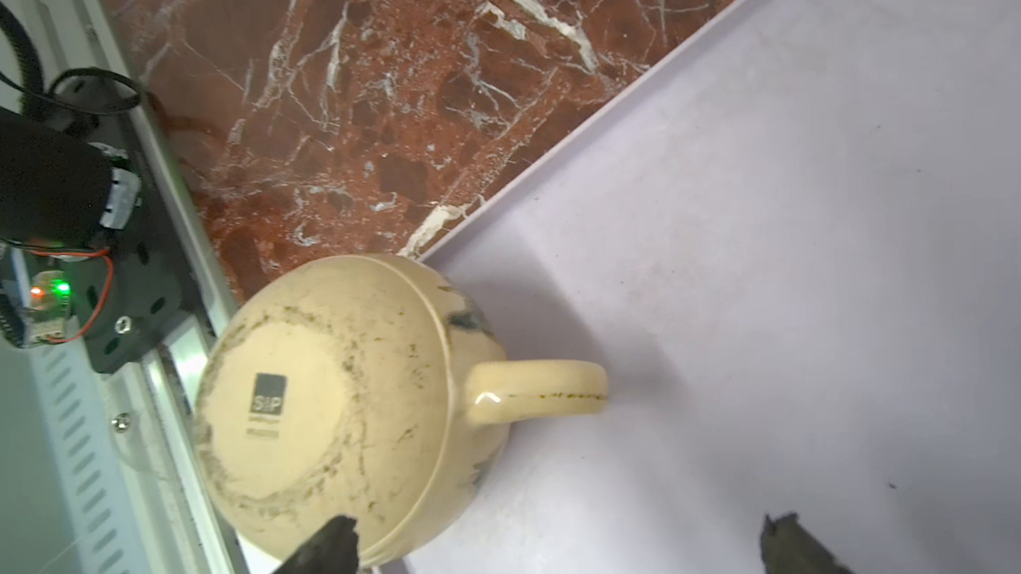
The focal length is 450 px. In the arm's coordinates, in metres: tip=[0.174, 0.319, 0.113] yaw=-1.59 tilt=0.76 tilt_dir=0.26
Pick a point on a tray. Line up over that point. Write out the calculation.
Tray: pixel (901, 225)
Where the gripper would land: (610, 473)
Error right in the image ≈ 0.121 m
Error up in the image ≈ 0.090 m
Image right, in the arm's axes = (cos(yaw), sin(yaw)) = (cos(-1.59), sin(-1.59)) = (-0.019, -1.000)
Image up, in the arm's axes = (-sin(yaw), cos(yaw)) = (1.000, -0.019)
Move = error right · image right + error up · image up = 0.121 · (-0.019, -1.000) + 0.090 · (1.000, -0.019) = (0.088, -0.123) m
Goal = tip + move = (0.174, 0.319) + (0.088, -0.123) = (0.262, 0.196) m
Distance to move = √(0.088² + (-0.123)²) = 0.151 m
Lined up before the move (within 0.02 m)? 0.151 ≥ 0.02, so no
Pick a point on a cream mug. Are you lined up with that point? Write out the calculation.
Cream mug: pixel (340, 405)
Where the gripper would land: (610, 473)
Error right in the image ≈ -0.062 m
Error up in the image ≈ 0.026 m
Image right, in the arm's axes = (cos(yaw), sin(yaw)) = (cos(-1.59), sin(-1.59)) = (-0.019, -1.000)
Image up, in the arm's axes = (-sin(yaw), cos(yaw)) = (1.000, -0.019)
Move = error right · image right + error up · image up = -0.062 · (-0.019, -1.000) + 0.026 · (1.000, -0.019) = (0.027, 0.062) m
Goal = tip + move = (0.174, 0.319) + (0.027, 0.062) = (0.201, 0.381) m
Distance to move = √(0.027² + 0.062²) = 0.068 m
Lined up (within 0.02 m)? 0.068 ≥ 0.02, so no
